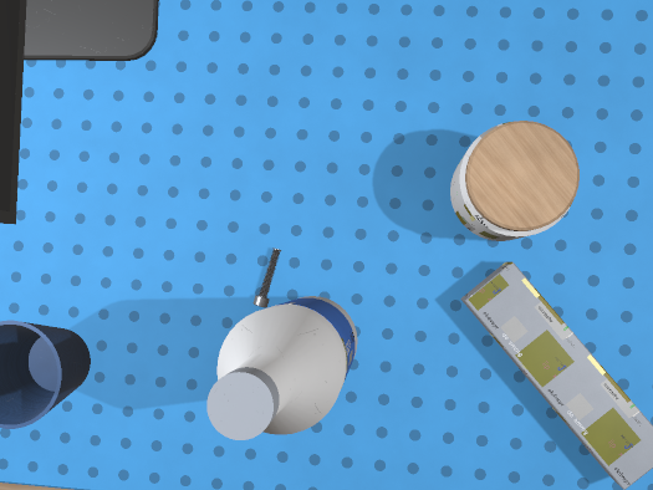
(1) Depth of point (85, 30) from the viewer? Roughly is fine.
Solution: 64 cm
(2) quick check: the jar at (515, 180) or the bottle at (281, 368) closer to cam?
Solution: The bottle
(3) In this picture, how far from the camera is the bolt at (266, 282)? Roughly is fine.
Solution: 62 cm
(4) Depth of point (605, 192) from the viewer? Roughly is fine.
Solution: 61 cm
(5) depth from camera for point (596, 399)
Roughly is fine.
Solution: 57 cm
